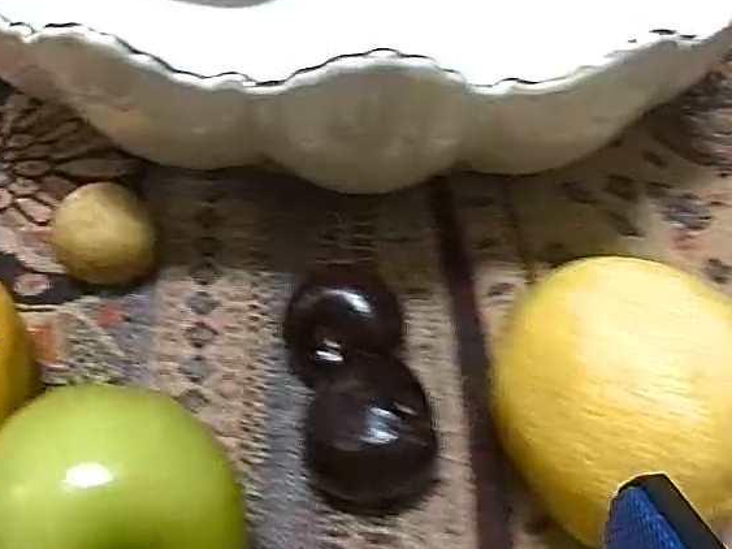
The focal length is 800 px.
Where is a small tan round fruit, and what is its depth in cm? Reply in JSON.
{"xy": [102, 230], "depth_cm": 19.1}
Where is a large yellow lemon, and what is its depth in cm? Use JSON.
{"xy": [639, 390], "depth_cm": 12.3}
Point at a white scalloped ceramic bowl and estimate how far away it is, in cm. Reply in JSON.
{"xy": [367, 122], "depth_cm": 16.4}
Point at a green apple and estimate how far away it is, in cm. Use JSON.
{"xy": [105, 522], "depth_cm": 11.3}
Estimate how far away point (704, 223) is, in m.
0.218
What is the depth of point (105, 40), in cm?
15.6
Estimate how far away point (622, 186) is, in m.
0.232
